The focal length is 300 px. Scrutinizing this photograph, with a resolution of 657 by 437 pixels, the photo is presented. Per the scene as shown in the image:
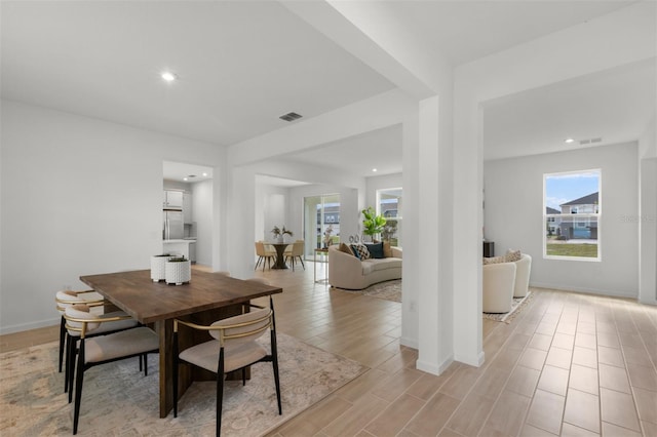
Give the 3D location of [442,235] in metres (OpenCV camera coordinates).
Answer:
(1.00, 0.15, 2.65)

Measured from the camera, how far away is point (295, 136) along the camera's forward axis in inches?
178

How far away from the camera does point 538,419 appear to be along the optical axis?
1990mm

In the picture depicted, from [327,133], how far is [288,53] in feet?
4.71

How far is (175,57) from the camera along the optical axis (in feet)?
8.95

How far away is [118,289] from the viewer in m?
2.36

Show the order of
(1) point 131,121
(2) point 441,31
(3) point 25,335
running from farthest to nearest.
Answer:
(1) point 131,121
(3) point 25,335
(2) point 441,31

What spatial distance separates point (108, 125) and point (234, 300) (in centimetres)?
390

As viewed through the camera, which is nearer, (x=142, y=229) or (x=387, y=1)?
(x=387, y=1)

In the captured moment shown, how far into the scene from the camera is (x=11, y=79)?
3125 millimetres

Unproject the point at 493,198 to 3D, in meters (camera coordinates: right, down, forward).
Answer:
(3.70, -0.45, 6.83)

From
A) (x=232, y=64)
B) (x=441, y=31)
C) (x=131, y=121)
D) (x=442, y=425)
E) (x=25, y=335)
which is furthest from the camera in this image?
(x=131, y=121)

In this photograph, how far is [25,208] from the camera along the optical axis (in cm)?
375

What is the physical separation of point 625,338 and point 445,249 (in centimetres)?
270

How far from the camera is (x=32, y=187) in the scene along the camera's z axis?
3.80m

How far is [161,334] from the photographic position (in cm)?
196

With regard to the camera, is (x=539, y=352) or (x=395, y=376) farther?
(x=539, y=352)

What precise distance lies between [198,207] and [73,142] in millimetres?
6016

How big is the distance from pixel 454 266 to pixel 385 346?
114 cm

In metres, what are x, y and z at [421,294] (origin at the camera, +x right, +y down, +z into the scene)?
(0.82, 0.68, 2.69)

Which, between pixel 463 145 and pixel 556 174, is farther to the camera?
pixel 556 174

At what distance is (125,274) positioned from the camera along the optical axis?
311cm

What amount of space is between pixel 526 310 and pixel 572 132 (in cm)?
288
